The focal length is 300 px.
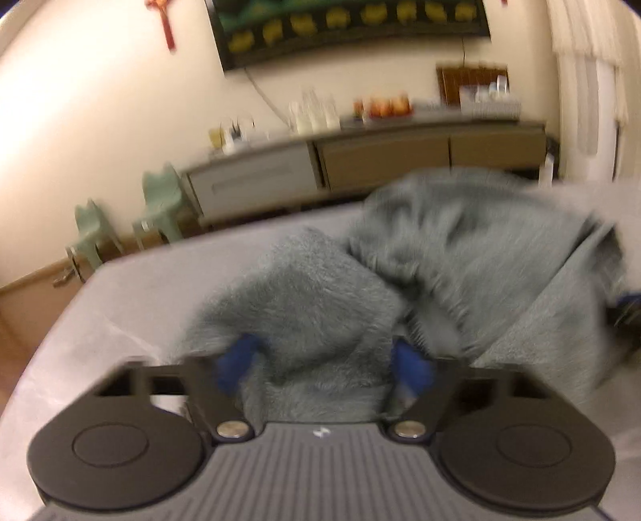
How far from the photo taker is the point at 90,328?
0.371m

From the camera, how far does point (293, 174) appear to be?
1337 millimetres

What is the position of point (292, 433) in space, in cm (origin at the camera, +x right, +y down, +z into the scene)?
(-0.8, 3.6, 6.1)

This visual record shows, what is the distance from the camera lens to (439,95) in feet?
4.652

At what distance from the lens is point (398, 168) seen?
51.34 inches

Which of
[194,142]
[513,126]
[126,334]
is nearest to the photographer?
[126,334]

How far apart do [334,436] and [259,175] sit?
1.408 metres

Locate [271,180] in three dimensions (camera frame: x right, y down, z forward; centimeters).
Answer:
(-25.7, -43.6, 135.4)

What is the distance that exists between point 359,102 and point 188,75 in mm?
975

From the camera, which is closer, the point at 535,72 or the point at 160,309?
the point at 160,309

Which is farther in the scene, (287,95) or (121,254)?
(121,254)

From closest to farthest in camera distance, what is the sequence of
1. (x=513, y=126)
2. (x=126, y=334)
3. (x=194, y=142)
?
1. (x=126, y=334)
2. (x=513, y=126)
3. (x=194, y=142)

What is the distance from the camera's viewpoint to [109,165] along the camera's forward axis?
1.546 m

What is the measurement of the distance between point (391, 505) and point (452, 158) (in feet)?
4.812

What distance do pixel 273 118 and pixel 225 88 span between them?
0.331m

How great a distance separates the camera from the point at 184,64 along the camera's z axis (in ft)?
4.087

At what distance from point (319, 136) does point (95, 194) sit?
5.495ft

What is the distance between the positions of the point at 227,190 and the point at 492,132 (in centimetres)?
131.1

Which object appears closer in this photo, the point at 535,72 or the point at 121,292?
the point at 121,292

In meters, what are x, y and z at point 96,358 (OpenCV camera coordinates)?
(-0.314, 0.117, 0.313)

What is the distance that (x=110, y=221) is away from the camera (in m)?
1.787

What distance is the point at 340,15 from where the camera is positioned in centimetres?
111.5

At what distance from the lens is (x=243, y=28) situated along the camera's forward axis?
112.9 cm
